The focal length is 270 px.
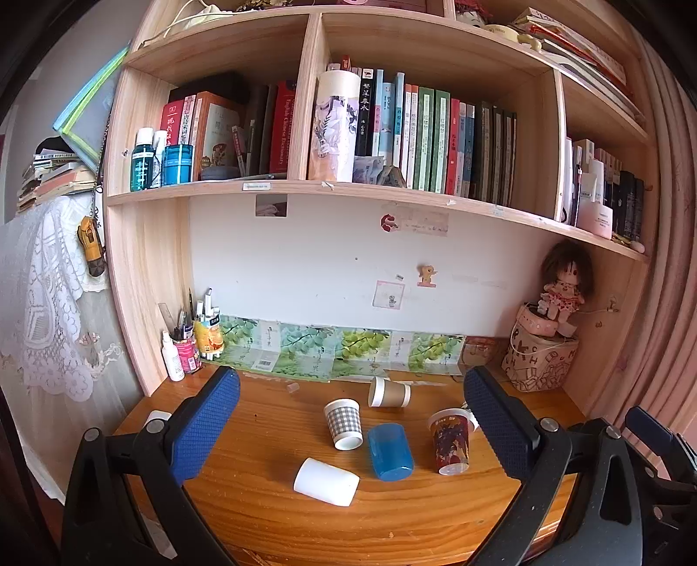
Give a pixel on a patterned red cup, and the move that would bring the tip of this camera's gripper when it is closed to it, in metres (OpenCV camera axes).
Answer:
(450, 440), offset (0.181, 0.233, 0.271)

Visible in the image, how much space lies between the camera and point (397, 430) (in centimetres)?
43.4

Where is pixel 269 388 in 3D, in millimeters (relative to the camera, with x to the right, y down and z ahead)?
(-192, 234, 594)

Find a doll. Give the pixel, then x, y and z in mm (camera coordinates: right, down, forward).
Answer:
(563, 296), at (573, 14, 550)

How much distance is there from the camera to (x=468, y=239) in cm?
61.9

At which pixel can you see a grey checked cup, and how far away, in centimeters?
(343, 422), 44.9 centimeters

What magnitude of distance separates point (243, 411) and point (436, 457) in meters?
0.411

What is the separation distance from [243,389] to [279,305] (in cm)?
24.2

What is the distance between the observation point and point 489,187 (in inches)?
16.95

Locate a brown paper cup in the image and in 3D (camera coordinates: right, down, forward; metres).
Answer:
(388, 393), at (0.085, 0.221, 0.544)

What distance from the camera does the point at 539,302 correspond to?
0.613m

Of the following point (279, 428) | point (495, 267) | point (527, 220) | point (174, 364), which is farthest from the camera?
point (495, 267)

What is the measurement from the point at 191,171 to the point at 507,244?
768mm

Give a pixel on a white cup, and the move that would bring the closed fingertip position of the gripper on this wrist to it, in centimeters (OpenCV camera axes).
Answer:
(325, 480), offset (-3.5, 25.1, 19.8)

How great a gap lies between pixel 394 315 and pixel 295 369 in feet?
0.976

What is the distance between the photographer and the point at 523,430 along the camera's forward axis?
0.201ft

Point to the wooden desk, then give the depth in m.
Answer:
(260, 509), 0.300 m

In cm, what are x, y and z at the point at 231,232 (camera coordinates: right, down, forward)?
(-30.7, -15.2, 63.8)

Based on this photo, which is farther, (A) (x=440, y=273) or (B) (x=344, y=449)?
(A) (x=440, y=273)

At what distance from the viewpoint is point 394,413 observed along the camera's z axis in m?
0.552

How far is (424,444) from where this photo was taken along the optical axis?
1.519ft

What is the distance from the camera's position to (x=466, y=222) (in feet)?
1.988

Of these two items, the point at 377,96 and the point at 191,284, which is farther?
the point at 191,284
